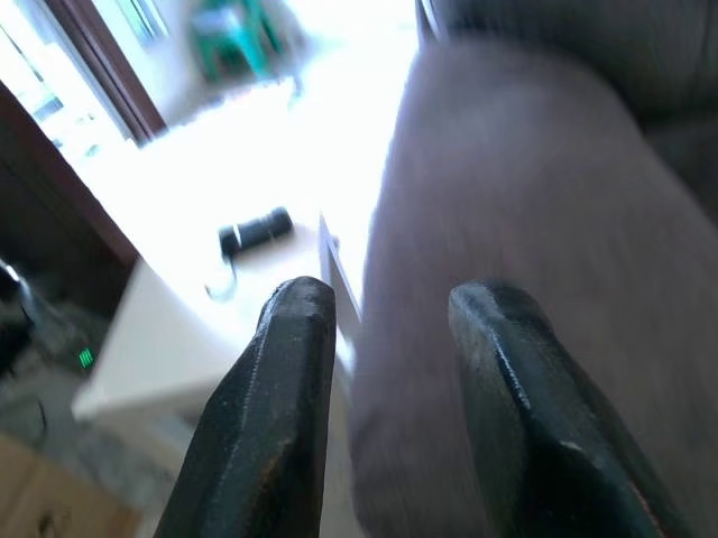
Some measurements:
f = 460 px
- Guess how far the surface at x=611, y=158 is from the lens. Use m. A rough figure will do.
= 0.36
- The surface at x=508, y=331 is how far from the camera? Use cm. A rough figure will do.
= 7
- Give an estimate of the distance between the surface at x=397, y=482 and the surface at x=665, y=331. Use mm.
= 155
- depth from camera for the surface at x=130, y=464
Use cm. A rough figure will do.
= 94
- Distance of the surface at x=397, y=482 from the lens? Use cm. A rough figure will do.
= 22
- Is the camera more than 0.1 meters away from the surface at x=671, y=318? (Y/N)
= Y.
